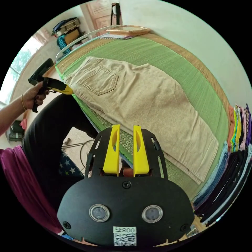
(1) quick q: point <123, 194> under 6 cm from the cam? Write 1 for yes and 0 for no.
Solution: 1
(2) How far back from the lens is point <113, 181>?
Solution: about 5 cm
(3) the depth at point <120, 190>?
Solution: about 4 cm
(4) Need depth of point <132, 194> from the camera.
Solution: about 4 cm
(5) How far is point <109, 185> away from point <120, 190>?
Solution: about 1 cm
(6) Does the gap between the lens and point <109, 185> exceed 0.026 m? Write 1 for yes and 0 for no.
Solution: 1
